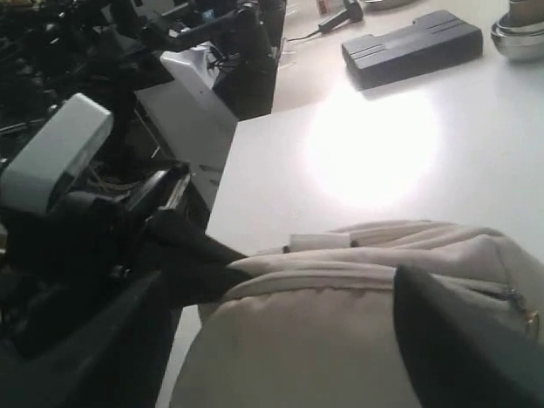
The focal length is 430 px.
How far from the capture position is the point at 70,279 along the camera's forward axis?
0.260m

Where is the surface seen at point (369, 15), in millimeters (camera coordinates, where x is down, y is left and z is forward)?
(-616, -317, 1388)

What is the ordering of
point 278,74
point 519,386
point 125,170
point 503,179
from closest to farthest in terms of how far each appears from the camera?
point 519,386 → point 503,179 → point 278,74 → point 125,170

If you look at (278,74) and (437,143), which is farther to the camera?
(278,74)

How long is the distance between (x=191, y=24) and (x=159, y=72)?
0.913 feet

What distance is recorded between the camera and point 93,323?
3.56 inches

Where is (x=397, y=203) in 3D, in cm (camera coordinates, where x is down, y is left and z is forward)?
(-0.1, -18.5, 63.7)

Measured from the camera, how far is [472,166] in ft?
2.126

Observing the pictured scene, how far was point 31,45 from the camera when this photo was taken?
1.402 m

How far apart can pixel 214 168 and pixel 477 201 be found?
4.155 feet

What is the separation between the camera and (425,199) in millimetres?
626

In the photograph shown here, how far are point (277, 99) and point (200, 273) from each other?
0.899m

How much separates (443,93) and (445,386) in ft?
2.787

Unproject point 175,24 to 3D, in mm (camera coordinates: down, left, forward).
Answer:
(-548, 294, 1303)

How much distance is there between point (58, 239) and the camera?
253 mm

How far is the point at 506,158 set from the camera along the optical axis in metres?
0.640

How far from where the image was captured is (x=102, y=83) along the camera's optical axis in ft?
5.175

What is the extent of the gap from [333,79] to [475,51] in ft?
1.053

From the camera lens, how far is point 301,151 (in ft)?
2.773

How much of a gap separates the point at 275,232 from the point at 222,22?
32.36 inches

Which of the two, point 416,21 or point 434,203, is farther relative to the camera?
point 416,21

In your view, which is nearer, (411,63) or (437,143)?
(437,143)

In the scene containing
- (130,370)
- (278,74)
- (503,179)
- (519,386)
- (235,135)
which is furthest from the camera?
(278,74)
